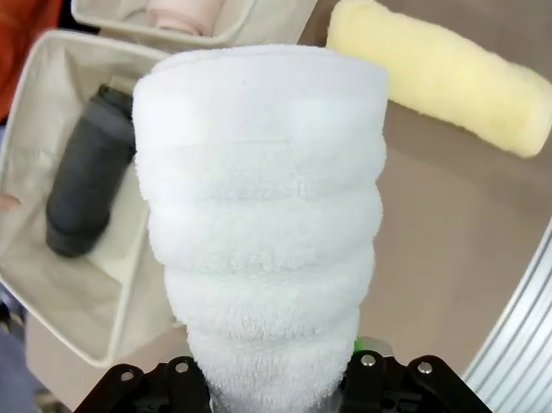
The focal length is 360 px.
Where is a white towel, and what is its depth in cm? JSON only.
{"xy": [263, 235], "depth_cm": 8.5}
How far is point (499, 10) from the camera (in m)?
0.281
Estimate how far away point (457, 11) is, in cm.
29.6
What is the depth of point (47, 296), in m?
0.351
